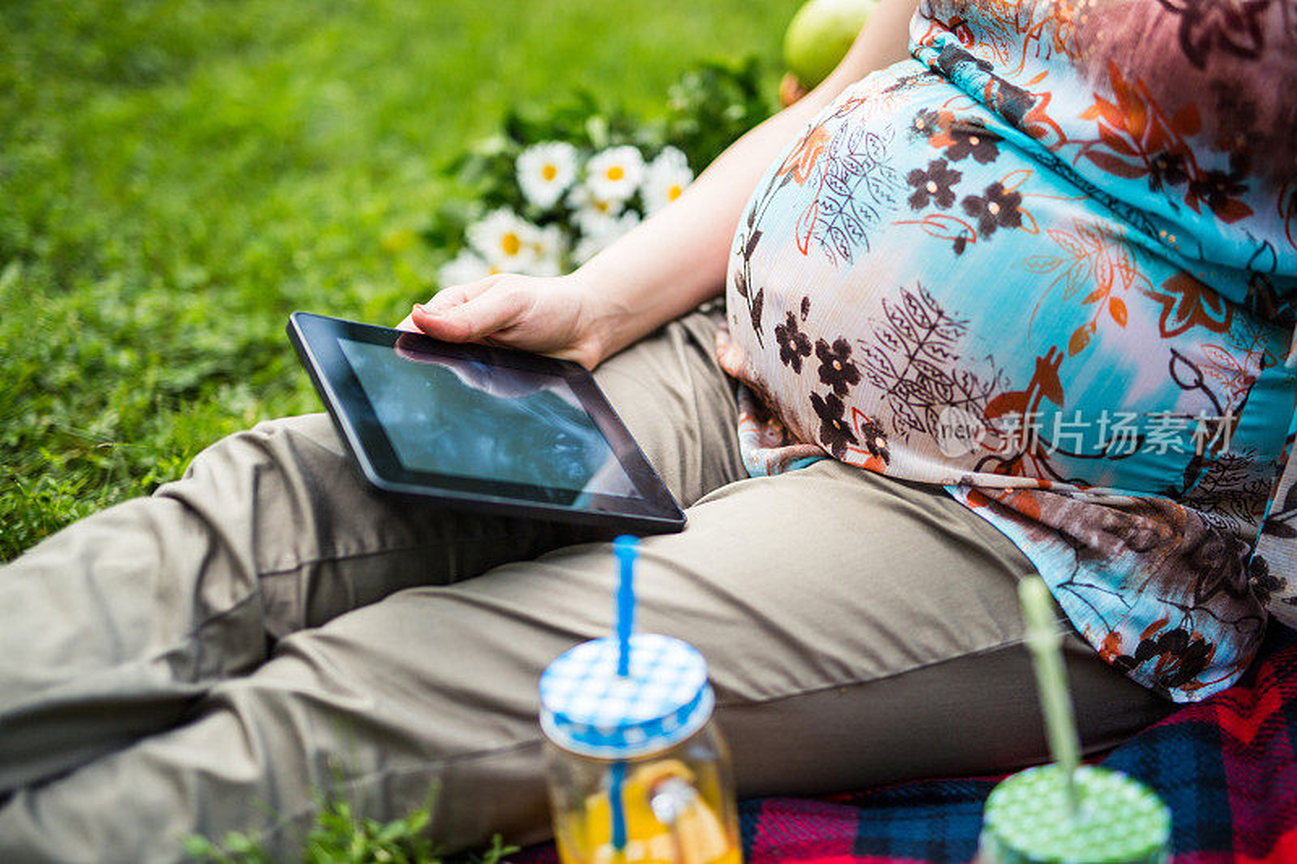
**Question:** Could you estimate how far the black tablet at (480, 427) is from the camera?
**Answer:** Roughly 90.8 centimetres.

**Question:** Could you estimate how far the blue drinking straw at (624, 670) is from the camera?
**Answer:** Roughly 74.3 centimetres.

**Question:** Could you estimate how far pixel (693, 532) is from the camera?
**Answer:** Roughly 91.3 centimetres.

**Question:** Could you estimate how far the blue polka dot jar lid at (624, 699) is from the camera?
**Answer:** Roughly 72.8 centimetres.

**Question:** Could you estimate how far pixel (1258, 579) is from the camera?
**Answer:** Roughly 89.6 centimetres.

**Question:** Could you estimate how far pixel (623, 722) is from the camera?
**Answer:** Roughly 71.4 centimetres.

